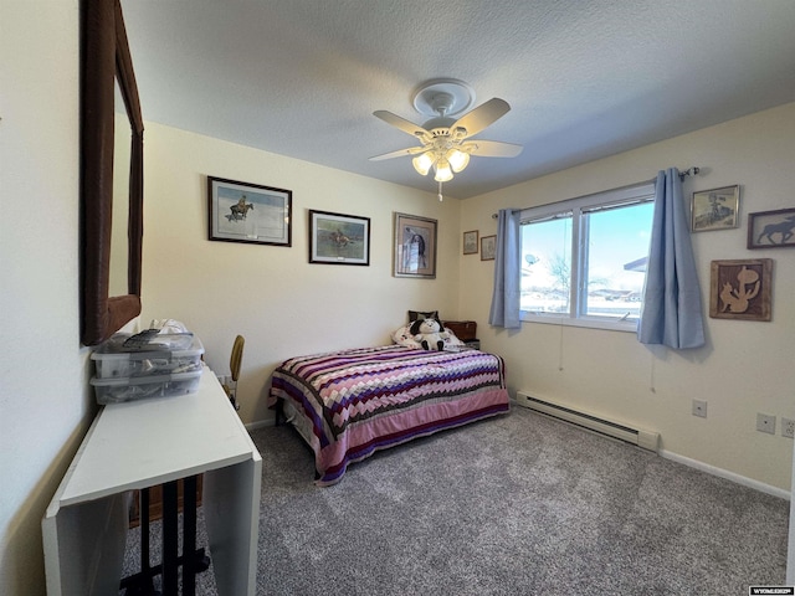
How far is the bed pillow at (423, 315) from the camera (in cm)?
374.9
